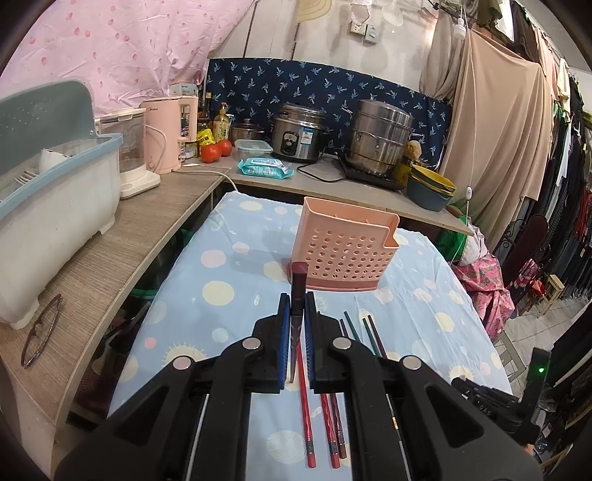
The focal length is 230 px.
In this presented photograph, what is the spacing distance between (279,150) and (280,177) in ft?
0.822

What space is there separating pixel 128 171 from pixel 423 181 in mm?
1048

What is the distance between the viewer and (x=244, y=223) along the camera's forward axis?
53.0 cm

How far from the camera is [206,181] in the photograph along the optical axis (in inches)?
24.11

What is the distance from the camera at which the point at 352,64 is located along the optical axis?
1022 millimetres

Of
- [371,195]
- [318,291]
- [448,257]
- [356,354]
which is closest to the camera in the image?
[356,354]

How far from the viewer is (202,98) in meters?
1.054

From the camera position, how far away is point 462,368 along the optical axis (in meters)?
0.290

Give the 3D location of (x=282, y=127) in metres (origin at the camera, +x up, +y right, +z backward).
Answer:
(0.502, -0.063, -0.923)

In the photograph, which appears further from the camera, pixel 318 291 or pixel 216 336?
pixel 318 291

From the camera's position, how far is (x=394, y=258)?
55.0 cm

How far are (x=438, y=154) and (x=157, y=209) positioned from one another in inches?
53.88

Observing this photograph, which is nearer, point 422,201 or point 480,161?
point 422,201

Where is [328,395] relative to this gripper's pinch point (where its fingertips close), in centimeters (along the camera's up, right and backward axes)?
(-17.0, 4.1, -11.8)

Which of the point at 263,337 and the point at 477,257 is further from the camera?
the point at 477,257

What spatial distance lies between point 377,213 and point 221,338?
1.116ft

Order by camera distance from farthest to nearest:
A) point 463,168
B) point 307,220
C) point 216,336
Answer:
point 463,168 → point 307,220 → point 216,336

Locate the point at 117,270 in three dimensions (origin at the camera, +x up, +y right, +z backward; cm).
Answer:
(-4.8, -28.7, -27.8)

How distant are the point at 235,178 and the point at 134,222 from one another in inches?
16.17

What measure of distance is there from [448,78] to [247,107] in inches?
48.21

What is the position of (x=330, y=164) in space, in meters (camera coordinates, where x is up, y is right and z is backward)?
(0.387, 0.172, -1.110)

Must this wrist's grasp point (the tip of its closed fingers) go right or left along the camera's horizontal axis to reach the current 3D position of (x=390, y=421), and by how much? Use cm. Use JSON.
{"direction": "right", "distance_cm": 2.3}

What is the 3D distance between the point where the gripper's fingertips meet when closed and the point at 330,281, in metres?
0.285

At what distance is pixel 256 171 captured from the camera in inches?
30.22

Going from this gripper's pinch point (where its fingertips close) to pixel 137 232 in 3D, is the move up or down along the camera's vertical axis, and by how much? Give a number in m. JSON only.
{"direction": "up", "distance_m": 0.051}

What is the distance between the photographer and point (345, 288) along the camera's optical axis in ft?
1.377

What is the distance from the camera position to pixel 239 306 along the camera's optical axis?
342mm
